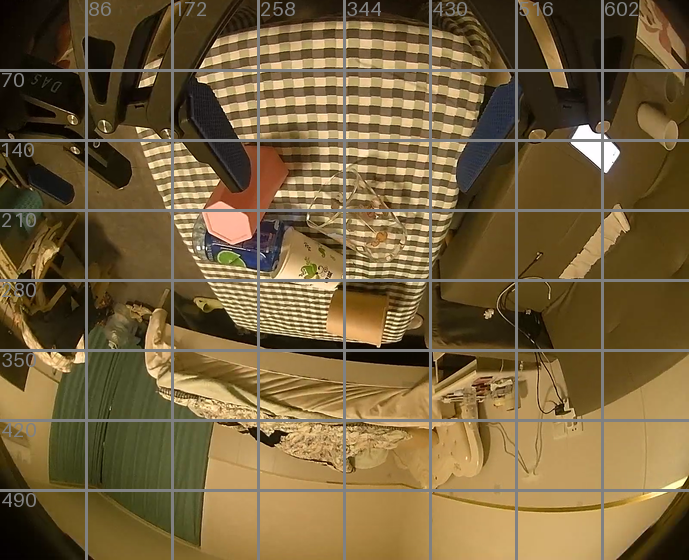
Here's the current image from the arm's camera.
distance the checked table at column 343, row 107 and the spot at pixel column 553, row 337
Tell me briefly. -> Looks like 1.018m.
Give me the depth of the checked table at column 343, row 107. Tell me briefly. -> It's roughly 0.217m from the lens.
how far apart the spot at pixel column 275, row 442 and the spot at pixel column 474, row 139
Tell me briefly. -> 2.109m or so.
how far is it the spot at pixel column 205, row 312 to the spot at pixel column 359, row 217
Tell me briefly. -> Just about 1.702m.
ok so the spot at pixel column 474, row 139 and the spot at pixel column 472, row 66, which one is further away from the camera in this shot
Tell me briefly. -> The farther one is the spot at pixel column 472, row 66.
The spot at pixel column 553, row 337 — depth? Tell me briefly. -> I'd say 0.758m.
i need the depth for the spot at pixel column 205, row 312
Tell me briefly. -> It's 1.610m away.
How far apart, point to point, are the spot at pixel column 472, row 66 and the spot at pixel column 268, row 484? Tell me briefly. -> That's roughly 3.159m.
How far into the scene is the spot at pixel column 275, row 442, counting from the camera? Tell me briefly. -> I'd estimate 1.571m.
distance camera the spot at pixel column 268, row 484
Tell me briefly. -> The spot at pixel column 268, row 484 sits about 1.912m away.
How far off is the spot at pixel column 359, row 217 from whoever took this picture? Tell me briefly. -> It's about 0.322m away.
